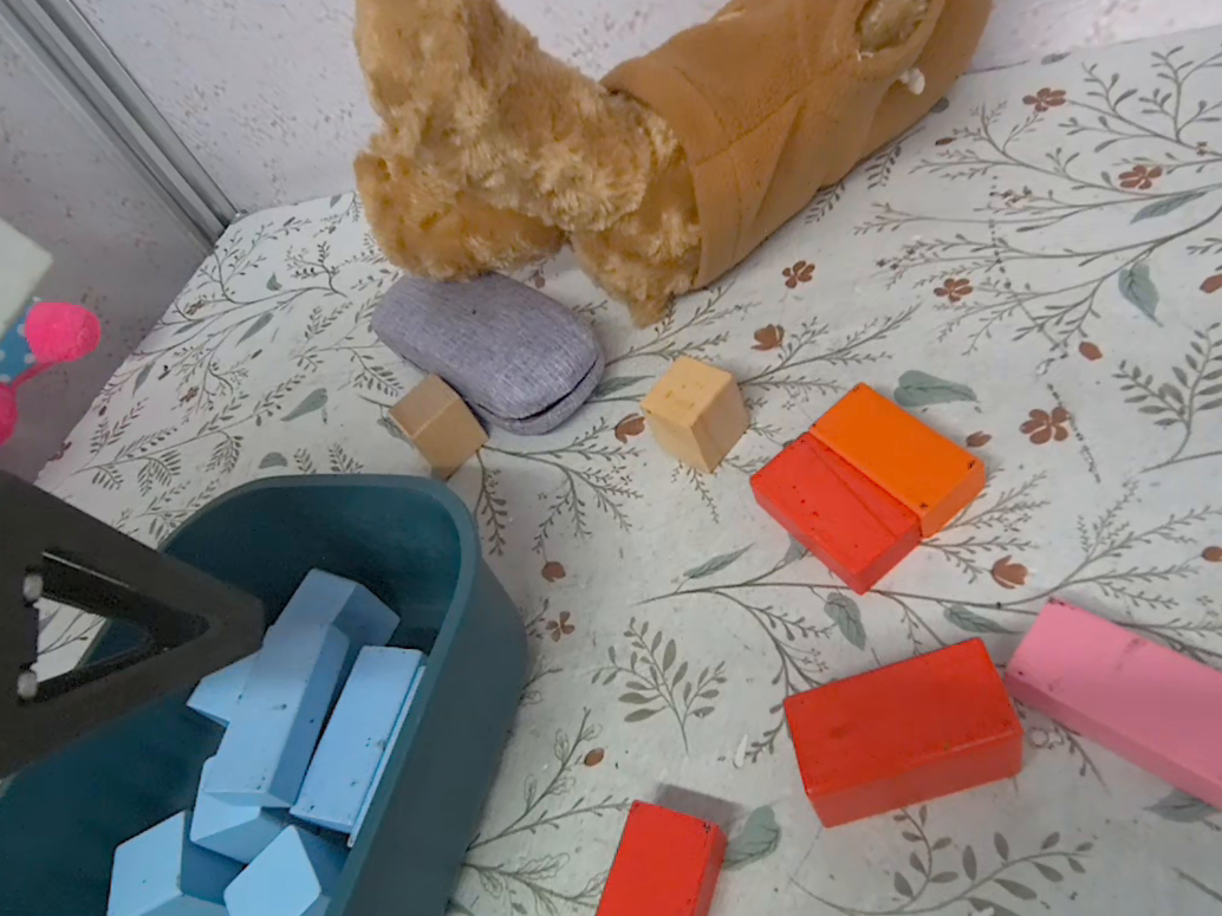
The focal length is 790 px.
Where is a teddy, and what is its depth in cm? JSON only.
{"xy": [663, 163], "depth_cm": 32.8}
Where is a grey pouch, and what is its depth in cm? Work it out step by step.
Pixel: (482, 331)
Endpoints: (453, 387), (530, 288)
Size in pixels = sqrt((530 - 453)**2 + (387 - 288)**2) = 125 px
Physical size ~ 5.8 cm
Depth = focal length * physical size / size in pixels = 790 * 5.8 / 125 = 36.7 cm
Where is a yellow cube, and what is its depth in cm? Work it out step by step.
Pixel: (695, 409)
Endpoints: (658, 380), (735, 444)
Size in pixels = sqrt((735 - 658)**2 + (444 - 380)**2) = 100 px
Physical size ~ 4.0 cm
Depth = focal length * physical size / size in pixels = 790 * 4.0 / 100 = 31.6 cm
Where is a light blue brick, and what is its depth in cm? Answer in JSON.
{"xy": [167, 877], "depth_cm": 27.6}
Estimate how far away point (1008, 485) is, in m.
0.282
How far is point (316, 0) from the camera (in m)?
0.530
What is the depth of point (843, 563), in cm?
27.3
